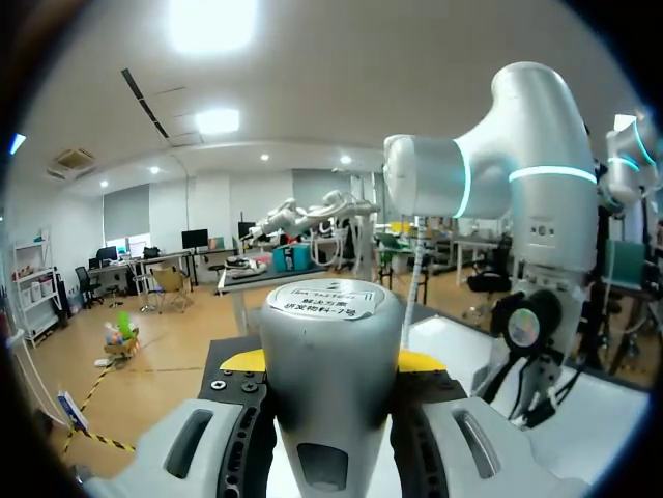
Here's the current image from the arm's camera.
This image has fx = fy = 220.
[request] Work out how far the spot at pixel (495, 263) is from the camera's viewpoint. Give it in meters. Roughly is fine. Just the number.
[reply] 1.93
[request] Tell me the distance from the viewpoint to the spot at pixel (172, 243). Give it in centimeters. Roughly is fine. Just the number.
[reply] 385
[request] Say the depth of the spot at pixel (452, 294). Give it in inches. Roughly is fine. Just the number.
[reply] 114
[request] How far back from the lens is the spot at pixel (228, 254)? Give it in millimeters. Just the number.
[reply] 4236
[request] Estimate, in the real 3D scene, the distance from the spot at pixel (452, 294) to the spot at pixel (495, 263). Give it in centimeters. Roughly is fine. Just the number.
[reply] 109
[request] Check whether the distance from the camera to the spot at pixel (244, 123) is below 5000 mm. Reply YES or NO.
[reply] YES
